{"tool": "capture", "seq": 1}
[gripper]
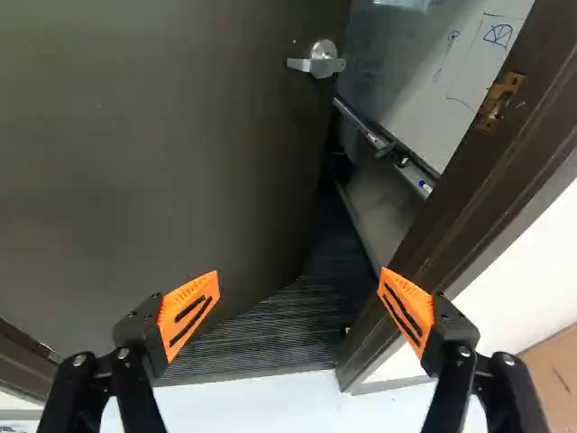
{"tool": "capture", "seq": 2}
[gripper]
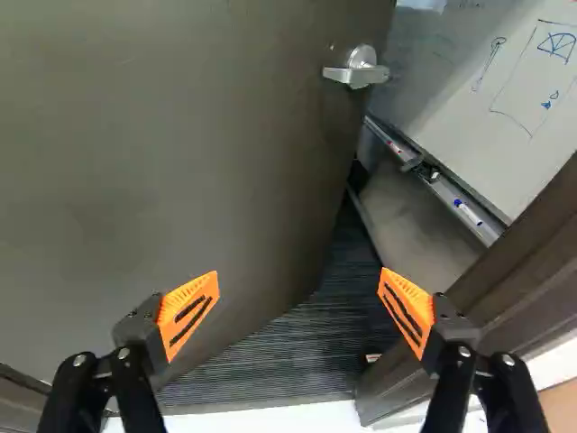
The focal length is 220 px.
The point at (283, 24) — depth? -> Its depth is about 35.9 centimetres.
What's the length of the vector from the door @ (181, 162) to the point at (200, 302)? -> Roughly 33.6 centimetres in a straight line.
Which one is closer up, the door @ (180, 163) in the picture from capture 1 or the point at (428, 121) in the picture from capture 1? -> The nearer one is the door @ (180, 163) in the picture from capture 1.
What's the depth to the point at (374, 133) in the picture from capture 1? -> 115.6 centimetres from the camera.
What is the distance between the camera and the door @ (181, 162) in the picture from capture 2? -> Approximately 40.7 centimetres.
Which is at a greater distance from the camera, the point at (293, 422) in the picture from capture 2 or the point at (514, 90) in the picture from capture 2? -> I think the point at (293, 422) in the picture from capture 2.
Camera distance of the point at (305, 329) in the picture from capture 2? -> It's roughly 104.3 centimetres from the lens.
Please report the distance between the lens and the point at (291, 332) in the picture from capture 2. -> Roughly 102.4 centimetres.
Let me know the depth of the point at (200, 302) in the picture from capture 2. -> It's roughly 16.1 centimetres from the lens.
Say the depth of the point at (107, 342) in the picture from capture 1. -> The depth is 71.8 centimetres.
